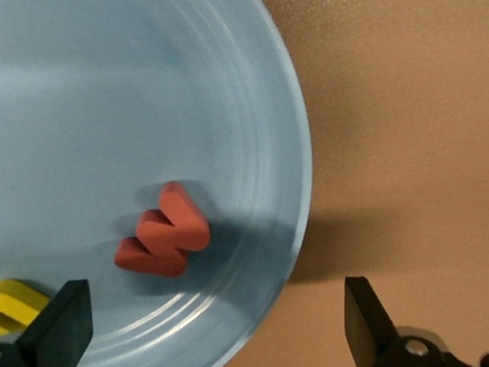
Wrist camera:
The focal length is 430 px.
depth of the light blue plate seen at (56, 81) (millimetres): 137
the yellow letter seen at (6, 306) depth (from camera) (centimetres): 15.3
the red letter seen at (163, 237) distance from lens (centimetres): 14.9
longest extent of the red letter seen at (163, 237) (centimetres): 3.3
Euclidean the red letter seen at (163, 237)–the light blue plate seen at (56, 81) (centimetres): 6.3
